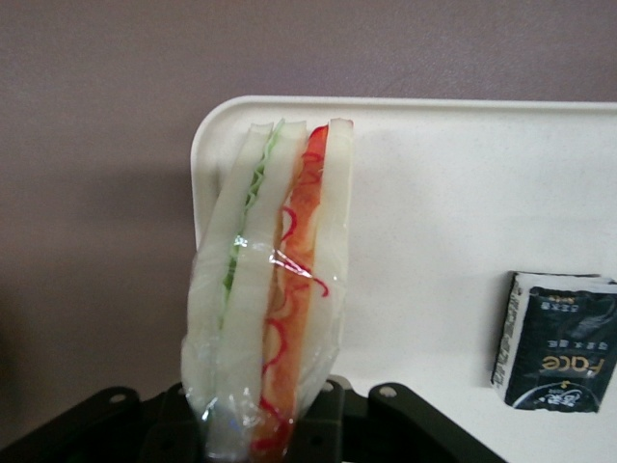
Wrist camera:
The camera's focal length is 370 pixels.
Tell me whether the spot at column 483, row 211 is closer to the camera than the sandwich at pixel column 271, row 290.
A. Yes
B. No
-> B
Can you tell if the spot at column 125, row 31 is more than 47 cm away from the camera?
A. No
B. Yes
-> A
